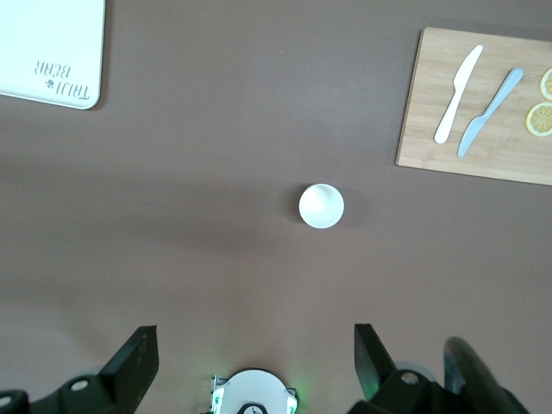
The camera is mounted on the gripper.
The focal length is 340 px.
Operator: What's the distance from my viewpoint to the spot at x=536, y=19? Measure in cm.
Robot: about 57.0 cm
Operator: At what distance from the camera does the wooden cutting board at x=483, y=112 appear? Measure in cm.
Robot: about 59.1 cm
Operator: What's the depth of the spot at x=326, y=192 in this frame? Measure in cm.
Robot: about 56.9 cm
